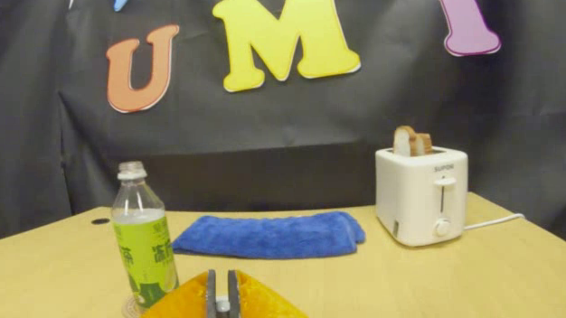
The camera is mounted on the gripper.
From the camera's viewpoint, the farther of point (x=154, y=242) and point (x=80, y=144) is point (x=80, y=144).
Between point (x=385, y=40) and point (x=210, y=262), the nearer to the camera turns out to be point (x=210, y=262).
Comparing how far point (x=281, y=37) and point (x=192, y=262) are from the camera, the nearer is point (x=192, y=262).
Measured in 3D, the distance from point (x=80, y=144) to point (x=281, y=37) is 83.4 centimeters.
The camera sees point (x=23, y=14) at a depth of 74.2 centimeters.
